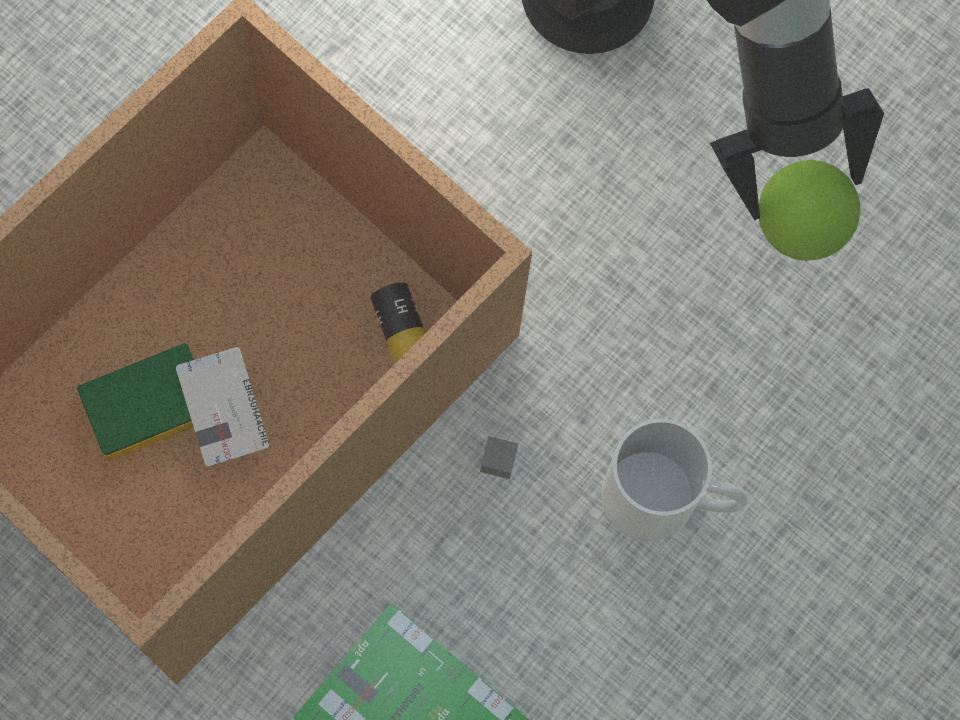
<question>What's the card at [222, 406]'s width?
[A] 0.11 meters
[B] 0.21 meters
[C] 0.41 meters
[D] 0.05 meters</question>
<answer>[D] 0.05 meters</answer>
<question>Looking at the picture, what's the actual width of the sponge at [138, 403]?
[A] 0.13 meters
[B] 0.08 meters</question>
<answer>[B] 0.08 meters</answer>
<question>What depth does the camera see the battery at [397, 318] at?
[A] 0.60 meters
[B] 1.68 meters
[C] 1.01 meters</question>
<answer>[B] 1.68 meters</answer>
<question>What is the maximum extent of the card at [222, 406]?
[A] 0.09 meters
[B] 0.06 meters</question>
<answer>[A] 0.09 meters</answer>
